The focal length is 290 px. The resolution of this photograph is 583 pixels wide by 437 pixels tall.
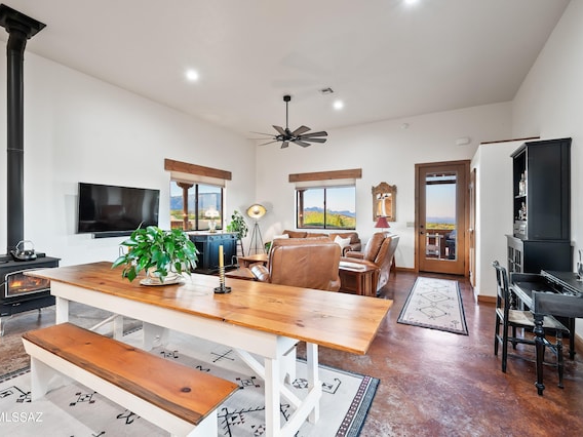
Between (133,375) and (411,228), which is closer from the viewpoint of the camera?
(133,375)

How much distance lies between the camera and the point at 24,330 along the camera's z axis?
2.94 meters

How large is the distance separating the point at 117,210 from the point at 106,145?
1043mm

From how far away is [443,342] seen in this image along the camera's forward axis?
283 centimetres

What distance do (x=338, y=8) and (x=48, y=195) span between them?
13.9ft

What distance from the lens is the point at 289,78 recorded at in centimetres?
442

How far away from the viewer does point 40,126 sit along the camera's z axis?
3.76 metres

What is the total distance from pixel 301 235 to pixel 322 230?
1.90ft

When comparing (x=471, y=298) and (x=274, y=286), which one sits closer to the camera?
(x=274, y=286)

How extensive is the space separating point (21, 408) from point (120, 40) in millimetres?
3719

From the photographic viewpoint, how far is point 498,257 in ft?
13.6

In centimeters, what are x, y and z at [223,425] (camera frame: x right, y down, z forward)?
(-40, 120, 169)

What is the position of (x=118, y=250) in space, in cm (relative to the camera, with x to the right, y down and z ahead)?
(-279, 52, 465)

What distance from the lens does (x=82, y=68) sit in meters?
4.07

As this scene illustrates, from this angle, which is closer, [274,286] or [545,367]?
[274,286]

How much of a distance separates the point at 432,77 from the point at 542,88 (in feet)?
4.34

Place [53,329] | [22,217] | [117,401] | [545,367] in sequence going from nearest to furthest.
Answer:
[117,401], [53,329], [545,367], [22,217]

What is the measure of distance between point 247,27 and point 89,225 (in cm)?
344

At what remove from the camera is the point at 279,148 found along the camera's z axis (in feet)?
25.4

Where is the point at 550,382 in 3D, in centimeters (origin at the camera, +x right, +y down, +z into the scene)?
(185, 118, 217)

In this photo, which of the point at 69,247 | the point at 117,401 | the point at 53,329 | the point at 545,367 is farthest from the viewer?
the point at 69,247

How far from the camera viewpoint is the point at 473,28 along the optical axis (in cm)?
330

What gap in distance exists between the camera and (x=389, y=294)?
4496mm
